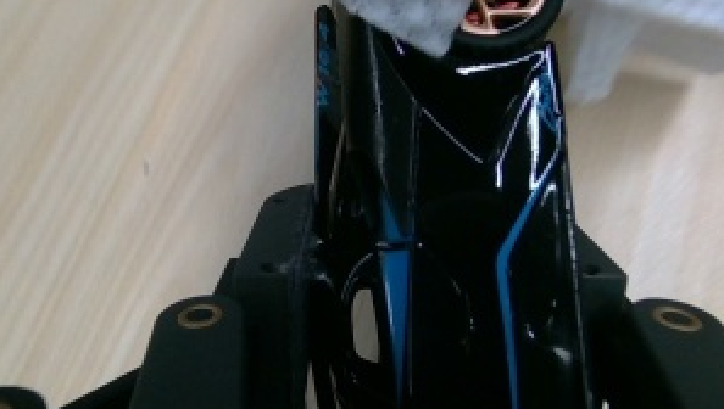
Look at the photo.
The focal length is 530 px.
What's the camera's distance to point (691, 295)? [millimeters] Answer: 126 millimeters
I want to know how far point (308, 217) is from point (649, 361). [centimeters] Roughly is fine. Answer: 5 centimeters
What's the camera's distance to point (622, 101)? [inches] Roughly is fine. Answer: 6 inches
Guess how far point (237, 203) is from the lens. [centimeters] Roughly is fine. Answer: 15 centimeters
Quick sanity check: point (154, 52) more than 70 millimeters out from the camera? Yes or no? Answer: yes
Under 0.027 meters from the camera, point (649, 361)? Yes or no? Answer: no
